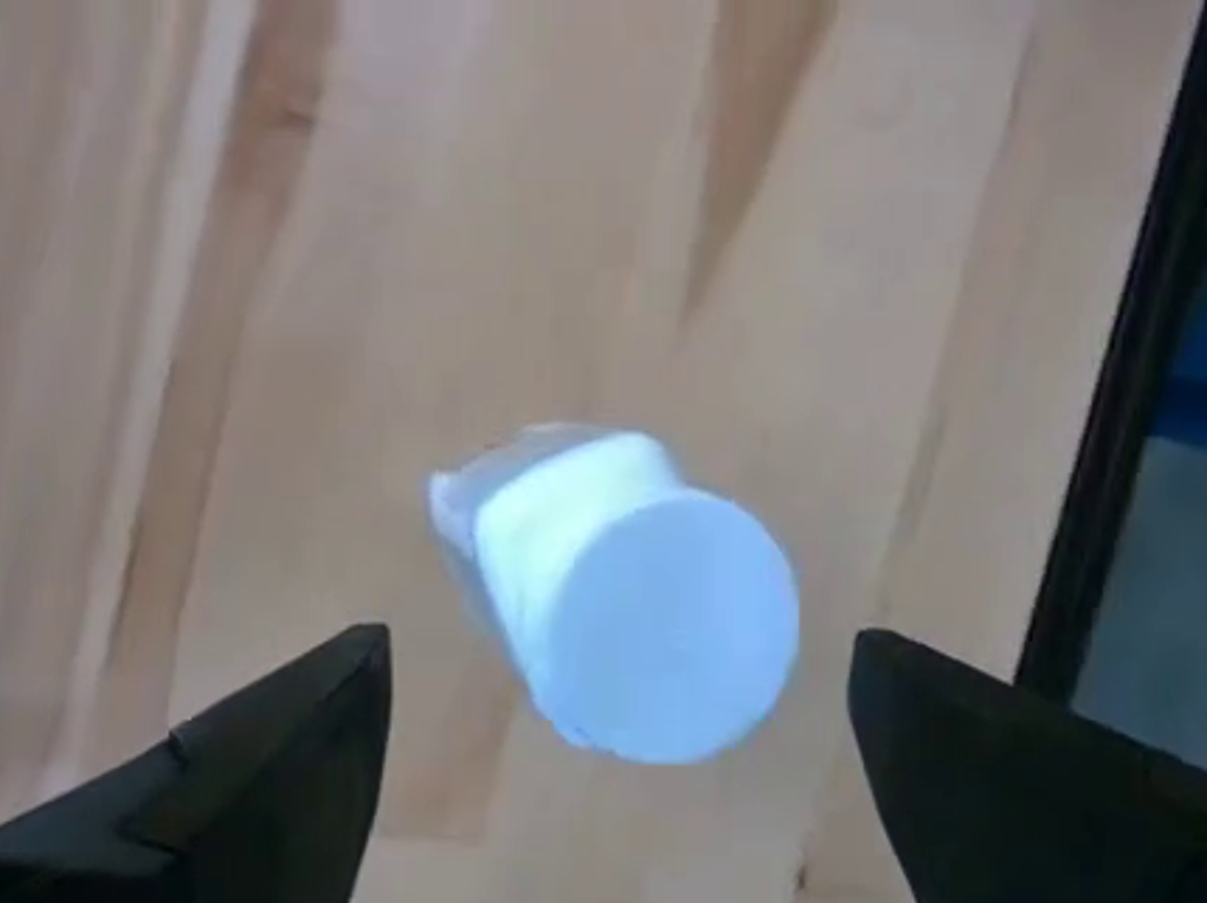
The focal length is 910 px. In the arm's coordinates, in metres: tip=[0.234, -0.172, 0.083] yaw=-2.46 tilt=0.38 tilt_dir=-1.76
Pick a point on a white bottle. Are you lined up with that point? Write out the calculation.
White bottle: pixel (623, 572)
Where the gripper would land: (568, 621)
Offset right in the image ≈ 0.009 m
Offset up in the image ≈ 0.007 m
Image right, in the arm's axes = (cos(yaw), sin(yaw)) = (cos(-2.46), sin(-2.46)) = (-0.777, -0.630)
Image up, in the arm's axes = (-sin(yaw), cos(yaw)) = (0.630, -0.777)
Move = offset right * image right + offset up * image up = 0.009 * (-0.777, -0.630) + 0.007 * (0.630, -0.777) = (-0.003, -0.011) m
Goal = tip + move = (0.234, -0.172) + (-0.003, -0.011) = (0.231, -0.183) m
Length of the move = sqrt((-0.003)^2 + (-0.011)^2) = 0.011 m
Lined up (within 0.02 m)? 0.011 < 0.02, so yes
